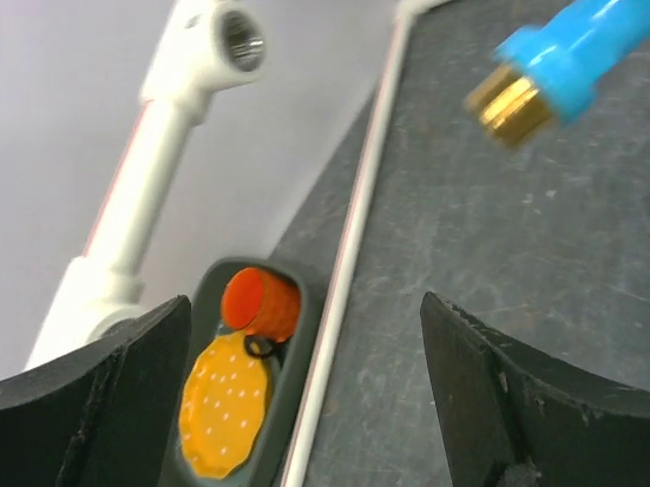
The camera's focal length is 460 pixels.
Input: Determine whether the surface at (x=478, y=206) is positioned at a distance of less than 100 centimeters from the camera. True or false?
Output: True.
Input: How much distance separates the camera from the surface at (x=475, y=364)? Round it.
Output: 10 centimeters.
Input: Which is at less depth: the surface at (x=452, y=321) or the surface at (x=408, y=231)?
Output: The surface at (x=452, y=321).
